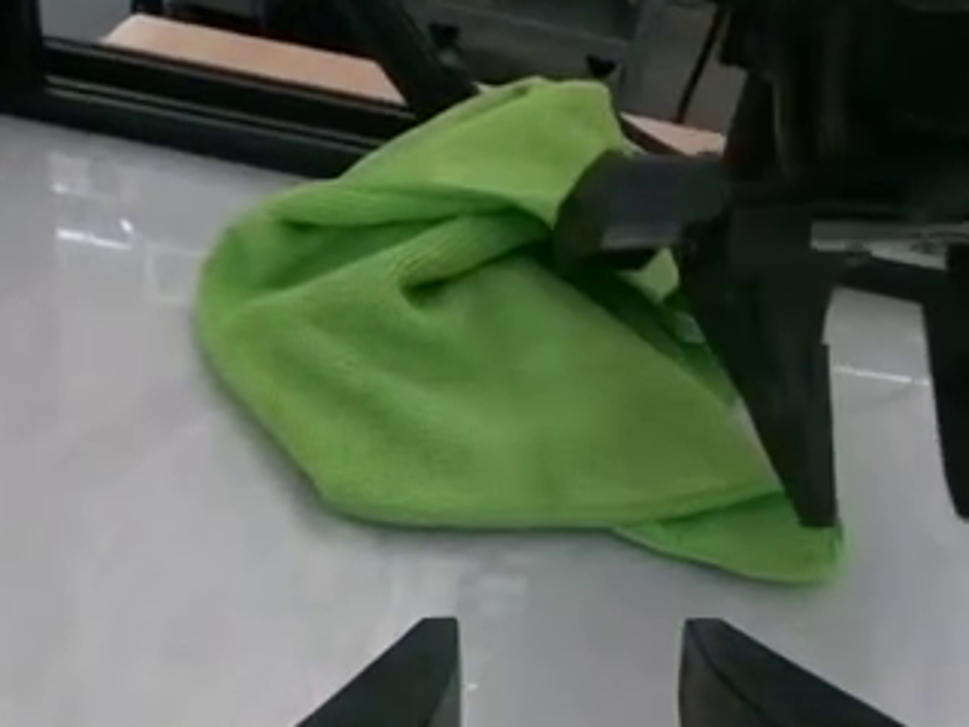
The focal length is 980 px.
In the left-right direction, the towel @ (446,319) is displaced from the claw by 0.9 inches left.
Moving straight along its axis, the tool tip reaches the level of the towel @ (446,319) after 8.1 inches.
